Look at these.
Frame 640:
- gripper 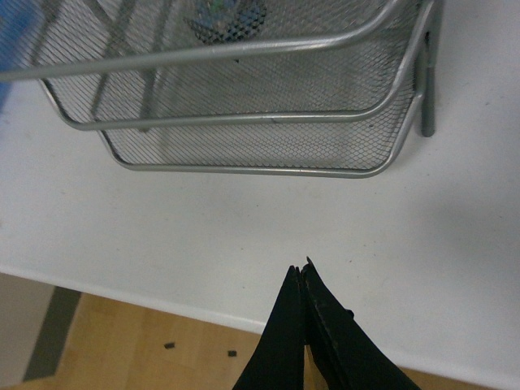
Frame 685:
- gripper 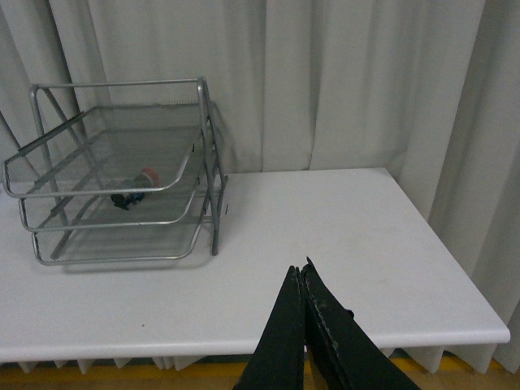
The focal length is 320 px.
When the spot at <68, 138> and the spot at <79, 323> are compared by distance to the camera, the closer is the spot at <79, 323>.
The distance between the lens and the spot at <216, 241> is 0.519 metres.
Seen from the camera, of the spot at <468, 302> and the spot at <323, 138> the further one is the spot at <323, 138>.
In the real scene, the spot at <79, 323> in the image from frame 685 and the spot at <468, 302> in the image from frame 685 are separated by 0.522 metres, point to point.
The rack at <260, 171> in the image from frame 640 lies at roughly 0.263 metres from the camera.
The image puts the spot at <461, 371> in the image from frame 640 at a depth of 0.195 metres.
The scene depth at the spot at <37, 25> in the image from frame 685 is 0.553 metres.
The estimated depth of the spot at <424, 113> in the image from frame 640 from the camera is 0.229 metres.
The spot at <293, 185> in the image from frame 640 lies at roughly 0.262 metres from the camera.
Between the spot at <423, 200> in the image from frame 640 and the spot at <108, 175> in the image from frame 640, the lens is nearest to the spot at <423, 200> in the image from frame 640.
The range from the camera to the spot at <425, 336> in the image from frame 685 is 0.393 metres.
